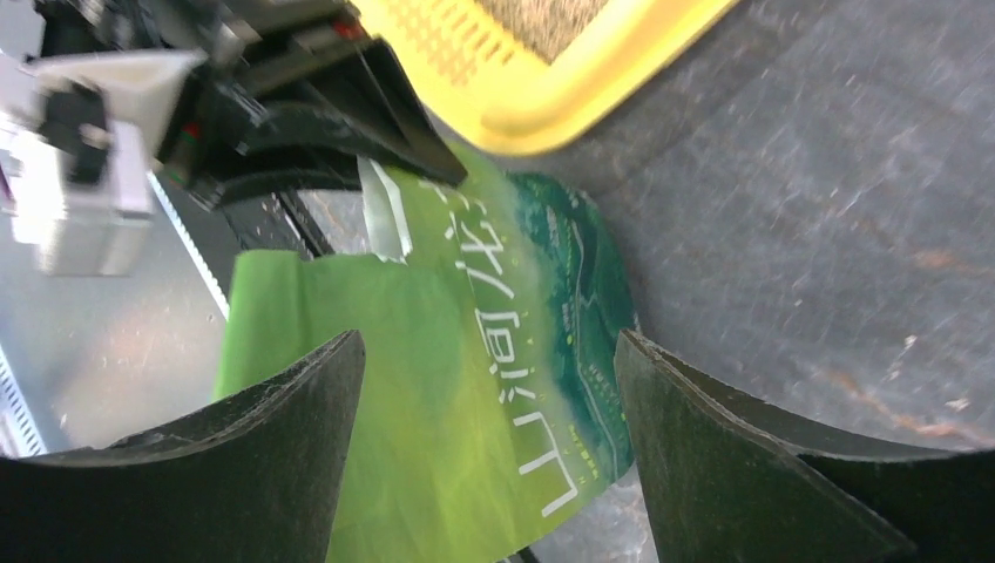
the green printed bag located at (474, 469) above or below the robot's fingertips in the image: below
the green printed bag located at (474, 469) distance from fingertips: 7.8 cm
